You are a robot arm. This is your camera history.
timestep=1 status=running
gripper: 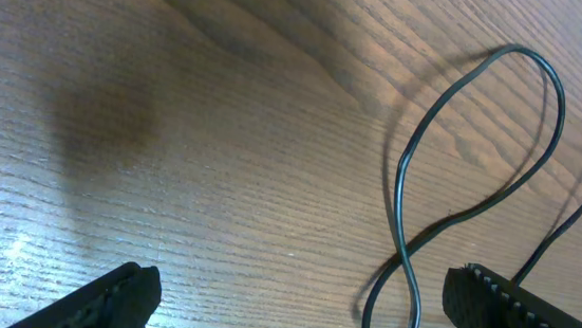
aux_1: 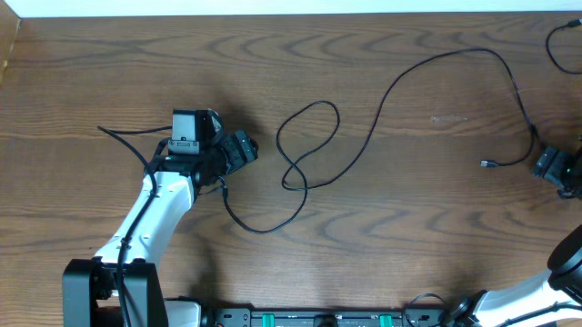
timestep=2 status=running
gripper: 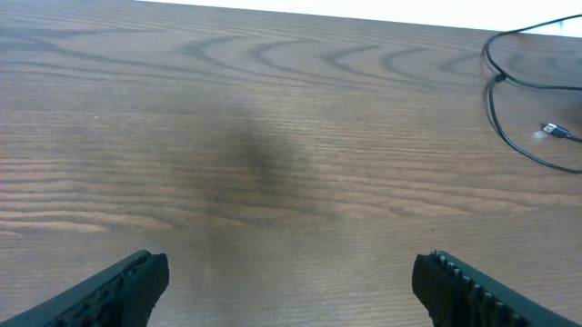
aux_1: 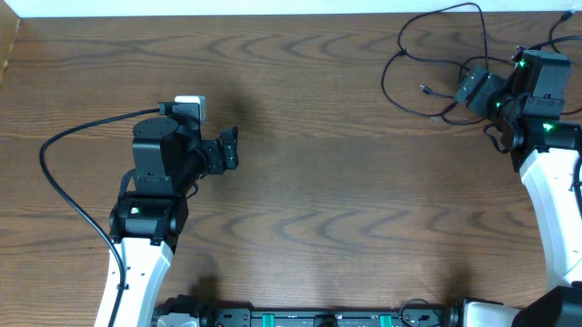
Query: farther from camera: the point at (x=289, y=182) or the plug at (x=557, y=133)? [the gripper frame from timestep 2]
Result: the plug at (x=557, y=133)
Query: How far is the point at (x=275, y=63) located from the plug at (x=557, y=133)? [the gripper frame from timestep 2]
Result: 0.438 m
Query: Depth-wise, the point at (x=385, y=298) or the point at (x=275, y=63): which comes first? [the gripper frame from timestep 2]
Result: the point at (x=385, y=298)
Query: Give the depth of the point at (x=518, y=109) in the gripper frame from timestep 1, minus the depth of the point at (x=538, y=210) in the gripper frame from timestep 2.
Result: -0.133 m
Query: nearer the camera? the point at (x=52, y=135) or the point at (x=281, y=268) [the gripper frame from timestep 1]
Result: the point at (x=52, y=135)
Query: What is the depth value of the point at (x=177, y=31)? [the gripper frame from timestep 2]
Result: 0.426 m
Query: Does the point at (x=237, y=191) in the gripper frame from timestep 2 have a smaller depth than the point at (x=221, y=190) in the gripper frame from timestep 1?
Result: no
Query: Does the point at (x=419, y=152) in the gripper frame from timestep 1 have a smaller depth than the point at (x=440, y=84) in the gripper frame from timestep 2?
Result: yes
